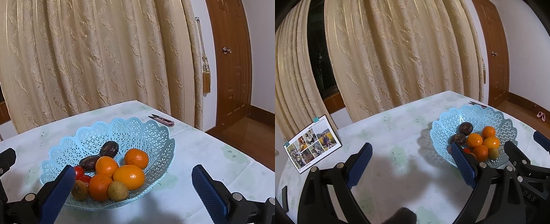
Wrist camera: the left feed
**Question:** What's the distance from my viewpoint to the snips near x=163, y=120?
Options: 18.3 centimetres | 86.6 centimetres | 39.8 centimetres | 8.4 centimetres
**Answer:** 39.8 centimetres

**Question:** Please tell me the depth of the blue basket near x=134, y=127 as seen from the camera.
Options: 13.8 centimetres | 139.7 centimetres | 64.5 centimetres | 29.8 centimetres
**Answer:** 29.8 centimetres

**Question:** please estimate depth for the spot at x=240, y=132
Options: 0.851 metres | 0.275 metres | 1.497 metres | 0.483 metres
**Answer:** 1.497 metres

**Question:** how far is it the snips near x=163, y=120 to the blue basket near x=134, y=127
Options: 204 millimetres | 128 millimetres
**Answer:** 128 millimetres

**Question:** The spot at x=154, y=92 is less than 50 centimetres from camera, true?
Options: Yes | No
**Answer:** No

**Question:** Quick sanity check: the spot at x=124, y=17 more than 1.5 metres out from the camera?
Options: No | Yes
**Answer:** No

